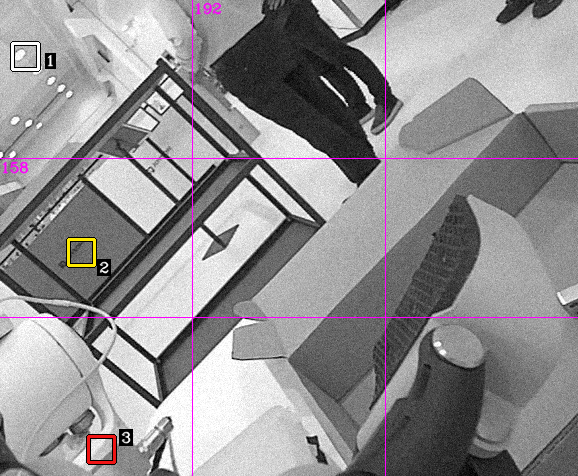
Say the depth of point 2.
2.87 metres
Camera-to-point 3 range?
0.26 metres
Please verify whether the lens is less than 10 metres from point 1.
yep
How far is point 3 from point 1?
6.44 metres
